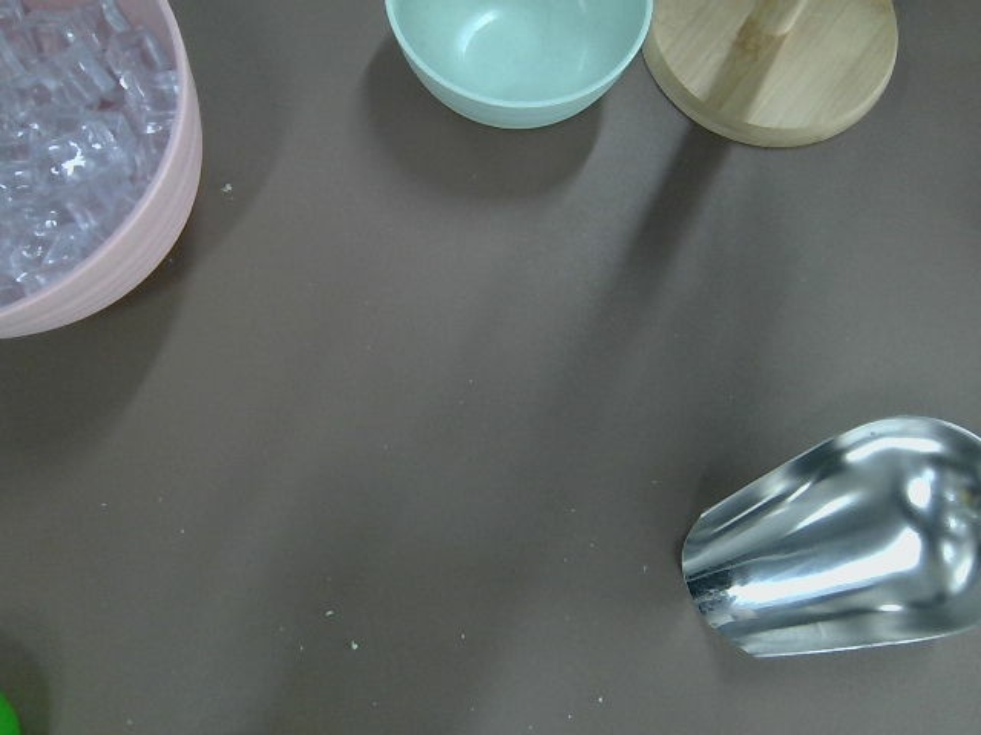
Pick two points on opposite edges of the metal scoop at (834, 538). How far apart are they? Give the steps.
True size ≈ 9.5 cm
Edges: (823, 441), (848, 649)
Size in pixels = √((848 - 823)² + (649 - 441)²) = 209 px
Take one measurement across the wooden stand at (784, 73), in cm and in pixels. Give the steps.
True size ≈ 13.7 cm
Edges: (652, 73), (891, 73)
Size in pixels = 891 - 652 = 239 px
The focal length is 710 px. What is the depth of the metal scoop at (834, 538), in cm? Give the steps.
Distance = focal length × true size / size in pixels = 710 × 9.5 / 209 = 32.3 cm
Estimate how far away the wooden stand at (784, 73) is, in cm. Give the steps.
Distance = focal length × true size / size in pixels = 710 × 13.7 / 239 = 40.7 cm
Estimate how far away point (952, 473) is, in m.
0.330
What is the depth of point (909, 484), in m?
0.336
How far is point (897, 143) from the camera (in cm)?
40.4
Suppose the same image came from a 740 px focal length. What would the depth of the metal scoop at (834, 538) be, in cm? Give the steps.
Distance = focal length × true size / size in pixels = 740 × 9.5 / 209 = 33.6 cm
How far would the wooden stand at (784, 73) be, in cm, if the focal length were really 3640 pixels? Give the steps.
Distance = focal length × true size / size in pixels = 3640 × 13.7 / 239 = 208.7 cm
